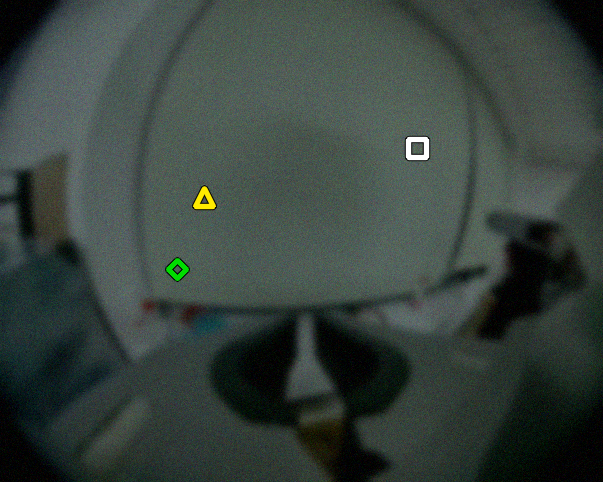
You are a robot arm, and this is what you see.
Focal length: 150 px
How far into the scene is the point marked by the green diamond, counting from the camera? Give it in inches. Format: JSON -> {"value_in": 16.7}
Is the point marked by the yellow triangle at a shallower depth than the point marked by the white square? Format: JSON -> {"value": true}
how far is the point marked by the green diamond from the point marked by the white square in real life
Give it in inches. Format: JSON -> {"value_in": 41.8}
